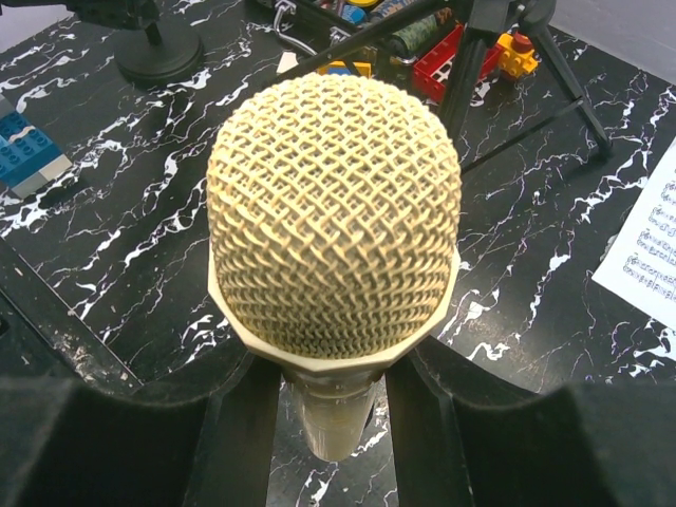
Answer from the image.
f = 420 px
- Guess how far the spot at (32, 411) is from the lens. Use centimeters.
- I'd say 3.3 centimeters.
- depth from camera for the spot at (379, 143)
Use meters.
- The spot at (379, 143) sits about 0.066 meters away.
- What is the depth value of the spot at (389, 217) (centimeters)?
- Roughly 6.4 centimeters.
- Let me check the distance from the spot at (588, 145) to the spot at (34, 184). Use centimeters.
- Roughly 64.5 centimeters in a straight line.
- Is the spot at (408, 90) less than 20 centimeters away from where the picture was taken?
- Nope
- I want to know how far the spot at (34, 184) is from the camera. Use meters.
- Roughly 0.451 meters.
